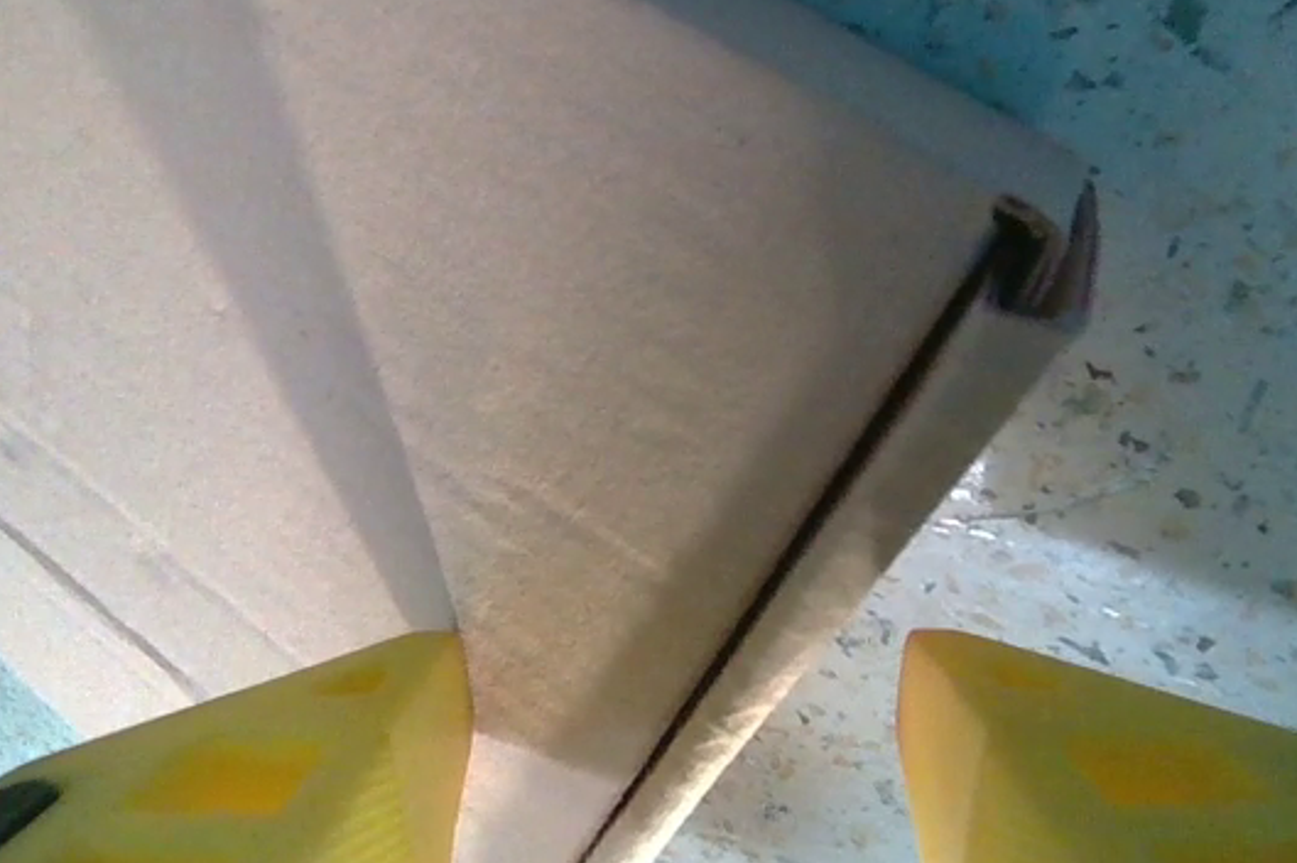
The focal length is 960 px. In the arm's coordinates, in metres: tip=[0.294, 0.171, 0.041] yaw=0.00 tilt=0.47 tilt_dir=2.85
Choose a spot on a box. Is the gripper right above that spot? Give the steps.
Box: at (395, 246)
Where the gripper would land: (682, 680)
Error right in the picture ≈ -0.019 m
Error up in the picture ≈ 0.044 m
Picture right, in the arm's axes = (cos(yaw), sin(yaw)) = (cos(0.00), sin(0.00)) = (1.000, 0.000)
Picture up, in the arm's axes = (-sin(yaw), cos(yaw)) = (0.000, 1.000)
Move = error right × picture right + error up × picture up = -0.019 × (1.000, 0.000) + 0.044 × (0.000, 1.000) = (-0.019, 0.044) m
Goal = tip + move = (0.294, 0.171) + (-0.019, 0.044) = (0.275, 0.215) m
Length of the move = √((-0.019)² + 0.044²) = 0.048 m
Lined up (within 0.02 m)? 0.048 ≥ 0.02, so no
